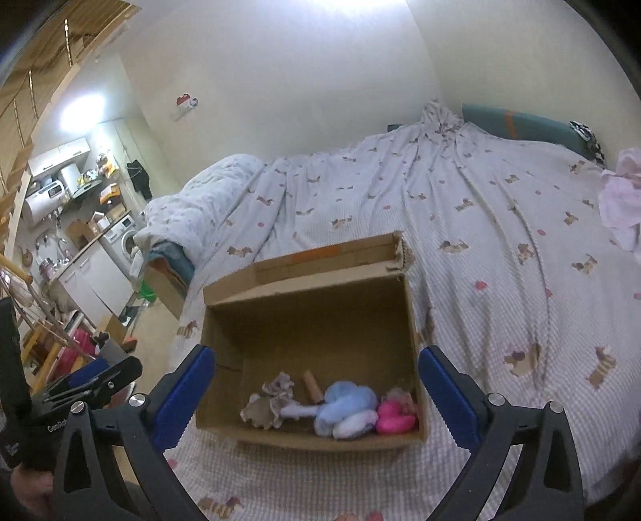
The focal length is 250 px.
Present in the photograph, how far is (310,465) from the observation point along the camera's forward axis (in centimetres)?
24.7

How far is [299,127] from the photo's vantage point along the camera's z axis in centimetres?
143.0

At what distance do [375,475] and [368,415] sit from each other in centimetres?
8.0

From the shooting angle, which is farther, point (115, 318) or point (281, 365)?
point (115, 318)

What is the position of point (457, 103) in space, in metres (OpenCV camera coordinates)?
(0.889, -1.118, 1.093)

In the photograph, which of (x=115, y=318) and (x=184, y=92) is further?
(x=115, y=318)

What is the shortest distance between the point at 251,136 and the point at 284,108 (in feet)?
0.97

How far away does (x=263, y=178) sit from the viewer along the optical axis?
3.413 ft

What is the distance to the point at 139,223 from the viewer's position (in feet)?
8.19

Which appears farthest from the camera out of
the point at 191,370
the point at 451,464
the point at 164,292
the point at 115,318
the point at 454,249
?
the point at 115,318

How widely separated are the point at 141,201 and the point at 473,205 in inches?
137.42

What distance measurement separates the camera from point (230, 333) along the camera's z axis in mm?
377

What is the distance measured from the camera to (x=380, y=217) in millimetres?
656

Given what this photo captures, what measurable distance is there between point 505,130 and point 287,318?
4.247 feet

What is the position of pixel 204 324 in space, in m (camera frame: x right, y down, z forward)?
(-0.166, 0.068, 0.328)

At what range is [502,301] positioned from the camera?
31.0 centimetres

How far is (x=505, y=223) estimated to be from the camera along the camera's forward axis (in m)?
0.44
